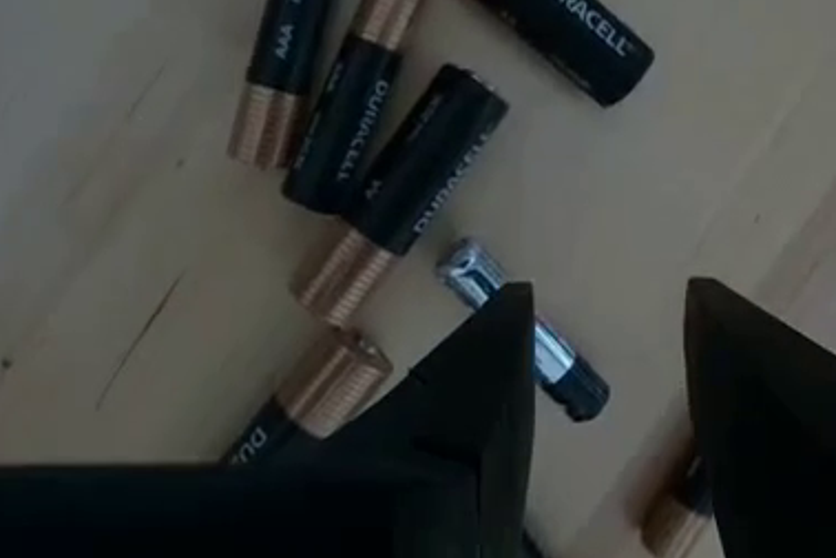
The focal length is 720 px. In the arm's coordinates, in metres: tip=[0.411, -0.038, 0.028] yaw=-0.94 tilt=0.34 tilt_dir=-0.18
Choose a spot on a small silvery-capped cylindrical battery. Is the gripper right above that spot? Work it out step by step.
Small silvery-capped cylindrical battery: pixel (469, 271)
Spot straight below the gripper: (534, 260)
Gap right in the picture ≈ -0.014 m
Gap up in the picture ≈ 0.000 m
Picture right, in the arm's axes = (cos(yaw), sin(yaw)) = (cos(-0.94), sin(-0.94)) = (0.590, -0.808)
Picture up, in the arm's axes = (-sin(yaw), cos(yaw)) = (0.808, 0.590)
Move = gap right × picture right + gap up × picture up = -0.014 × (0.590, -0.808) + 0.000 × (0.808, 0.590) = (-0.008, 0.011) m
New position = tip + move = (0.411, -0.038) + (-0.008, 0.011) = (0.403, -0.027) m
Distance to move = √((-0.008)² + 0.011²) = 0.014 m
Lined up (within 0.02 m)? 0.014 < 0.02, so yes
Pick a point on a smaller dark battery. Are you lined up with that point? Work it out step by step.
Smaller dark battery: pixel (324, 178)
Spot straight below the gripper: (534, 260)
Gap right in the picture ≈ -0.039 m
Gap up in the picture ≈ 0.018 m
Picture right, in the arm's axes = (cos(yaw), sin(yaw)) = (cos(-0.94), sin(-0.94)) = (0.590, -0.808)
Picture up, in the arm's axes = (-sin(yaw), cos(yaw)) = (0.808, 0.590)
Move = gap right × picture right + gap up × picture up = -0.039 × (0.590, -0.808) + 0.018 × (0.808, 0.590) = (-0.008, 0.042) m
New position = tip + move = (0.411, -0.038) + (-0.008, 0.042) = (0.403, 0.004) m
Distance to move = √((-0.008)² + 0.042²) = 0.043 m
Lined up (within 0.02 m)? 0.043 ≥ 0.02, so no
